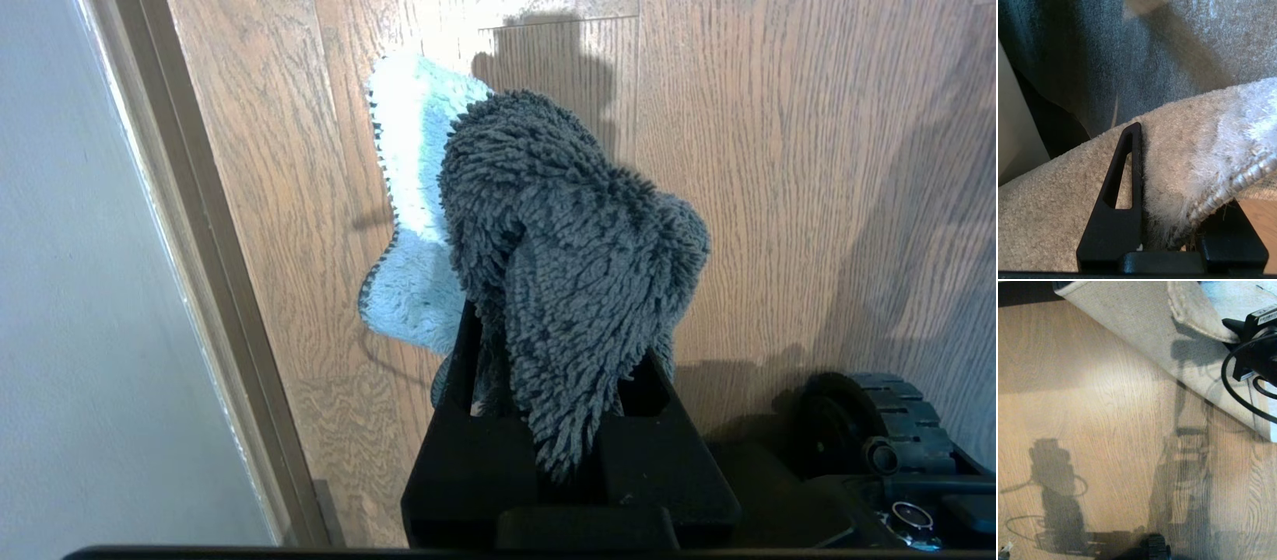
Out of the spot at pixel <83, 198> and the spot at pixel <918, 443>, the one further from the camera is the spot at pixel <918, 443>.
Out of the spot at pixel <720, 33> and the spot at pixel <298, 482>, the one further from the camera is the spot at pixel <298, 482>.
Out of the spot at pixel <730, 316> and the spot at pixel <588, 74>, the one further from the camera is the spot at pixel <730, 316>.
